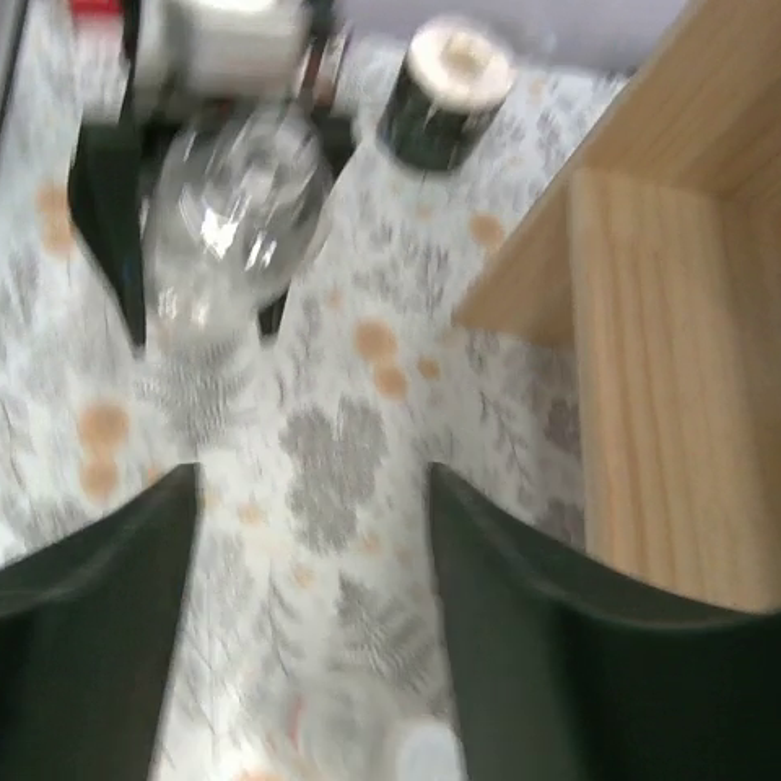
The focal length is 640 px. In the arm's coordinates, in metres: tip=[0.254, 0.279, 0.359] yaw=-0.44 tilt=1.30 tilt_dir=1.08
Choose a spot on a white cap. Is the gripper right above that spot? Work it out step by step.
White cap: at (427, 755)
Where the gripper would land: (223, 617)
Error right in the picture ≈ 0.068 m
Error up in the picture ≈ -0.069 m
Picture right, in the arm's axes = (cos(yaw), sin(yaw)) = (cos(-0.44), sin(-0.44)) = (0.905, -0.426)
Picture up, in the arm's axes = (-sin(yaw), cos(yaw)) = (0.426, 0.905)
Move = error right × picture right + error up × picture up = 0.068 × (0.905, -0.426) + (-0.069) × (0.426, 0.905) = (0.032, -0.091) m
Target = tip + move = (0.254, 0.279) + (0.032, -0.091) = (0.286, 0.188) m
Distance to move = √(0.032² + (-0.091)²) = 0.096 m
Lined up (within 0.02 m)? 0.096 ≥ 0.02, so no
